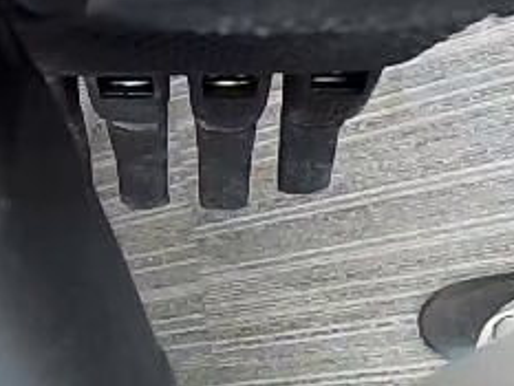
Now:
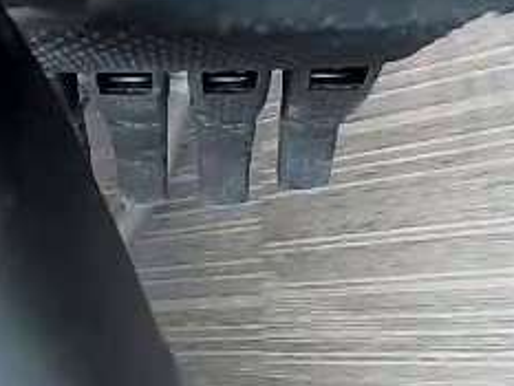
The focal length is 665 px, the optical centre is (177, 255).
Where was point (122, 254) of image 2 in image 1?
on the gripper
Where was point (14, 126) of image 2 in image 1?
on the gripper
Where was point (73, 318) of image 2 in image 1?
on the gripper
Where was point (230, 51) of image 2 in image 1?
on the gripper
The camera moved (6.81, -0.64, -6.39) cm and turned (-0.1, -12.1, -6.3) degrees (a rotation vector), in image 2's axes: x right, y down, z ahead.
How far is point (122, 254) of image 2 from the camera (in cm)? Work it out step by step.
Same point in image 1: it moves with the camera, so can't triangulate
Estimated depth ≈ 6.9 cm
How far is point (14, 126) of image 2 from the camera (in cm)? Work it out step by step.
Same point in image 1: it moves with the camera, so can't triangulate
Estimated depth ≈ 5.6 cm
